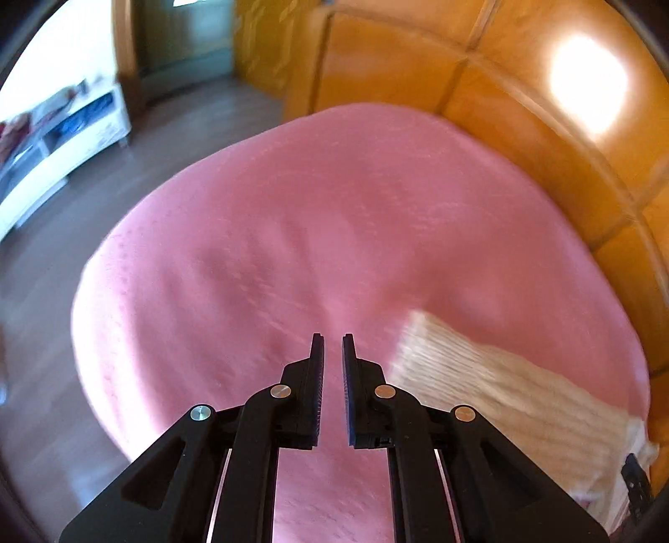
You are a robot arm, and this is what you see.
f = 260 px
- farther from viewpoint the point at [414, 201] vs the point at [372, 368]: The point at [414, 201]
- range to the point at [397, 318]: 0.187 m
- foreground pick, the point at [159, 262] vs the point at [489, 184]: The point at [159, 262]
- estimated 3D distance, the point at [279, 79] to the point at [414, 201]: 1.415 m
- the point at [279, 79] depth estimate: 1.127 m
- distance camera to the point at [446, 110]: 0.375 m
